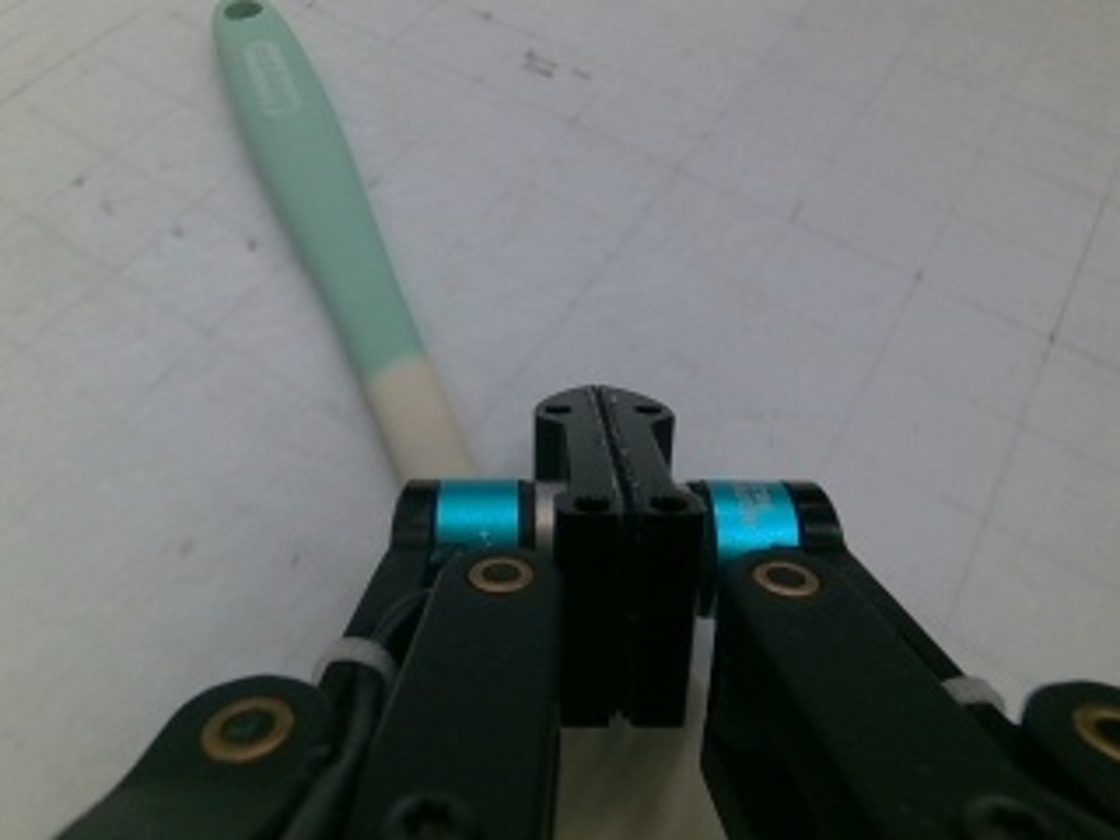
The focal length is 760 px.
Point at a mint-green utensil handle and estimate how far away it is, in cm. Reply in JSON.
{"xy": [323, 194], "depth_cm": 13.7}
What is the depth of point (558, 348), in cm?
12.5
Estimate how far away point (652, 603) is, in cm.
7.5
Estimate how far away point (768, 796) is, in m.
0.06
